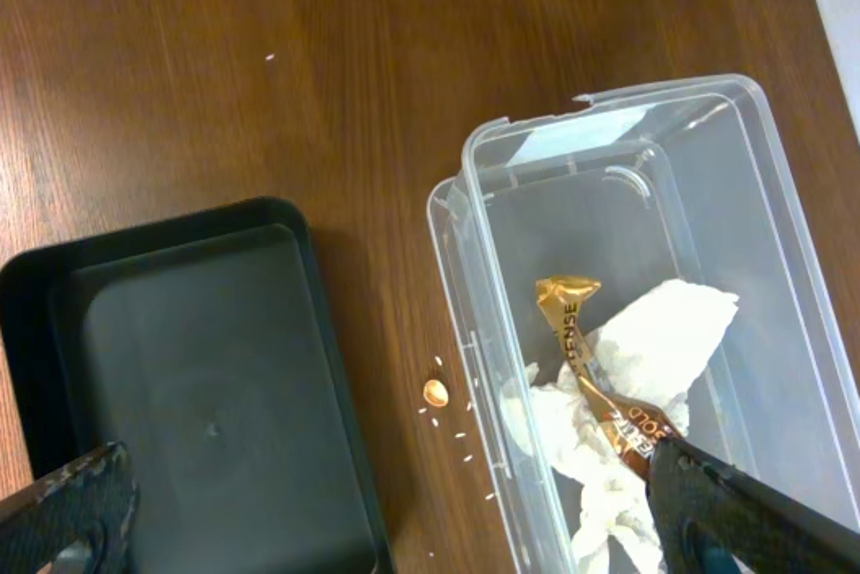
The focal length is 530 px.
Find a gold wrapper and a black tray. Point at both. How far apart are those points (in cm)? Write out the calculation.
Gold wrapper: pixel (632, 421), depth ≈ 33.6 cm
Black tray: pixel (165, 320), depth ≈ 35.2 cm
Gap in the image plane ≈ 31.1 cm
Depth gap = 35.2 − 33.6 = 1.6 cm
Straight-line distance = √(gap in the image plane² + depth gap²) = √(31.1² + 1.6²) = 31.1 cm
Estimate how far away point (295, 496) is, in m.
0.352
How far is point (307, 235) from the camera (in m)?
0.347
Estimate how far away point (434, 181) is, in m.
0.388
